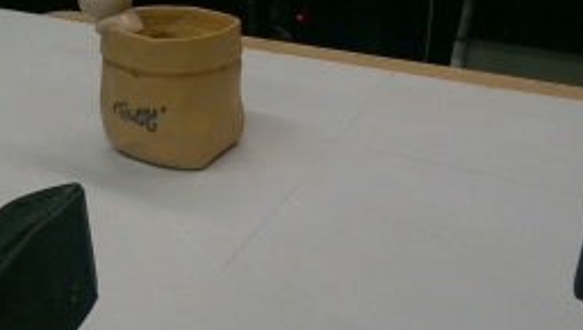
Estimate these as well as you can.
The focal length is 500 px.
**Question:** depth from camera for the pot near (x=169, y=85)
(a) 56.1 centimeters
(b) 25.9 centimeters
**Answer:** b

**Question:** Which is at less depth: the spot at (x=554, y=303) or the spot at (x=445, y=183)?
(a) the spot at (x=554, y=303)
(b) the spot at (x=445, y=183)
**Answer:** a

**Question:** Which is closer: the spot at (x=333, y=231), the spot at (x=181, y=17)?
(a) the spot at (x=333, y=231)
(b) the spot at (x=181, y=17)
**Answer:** a

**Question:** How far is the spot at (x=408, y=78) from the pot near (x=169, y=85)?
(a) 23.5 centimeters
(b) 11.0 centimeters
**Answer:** a

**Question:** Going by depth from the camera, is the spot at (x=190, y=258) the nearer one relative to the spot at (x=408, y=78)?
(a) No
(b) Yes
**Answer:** b

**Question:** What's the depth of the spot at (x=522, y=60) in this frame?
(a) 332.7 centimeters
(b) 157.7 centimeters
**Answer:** b

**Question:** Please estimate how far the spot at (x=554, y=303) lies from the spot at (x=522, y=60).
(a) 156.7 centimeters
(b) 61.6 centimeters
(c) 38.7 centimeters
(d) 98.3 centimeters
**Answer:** a

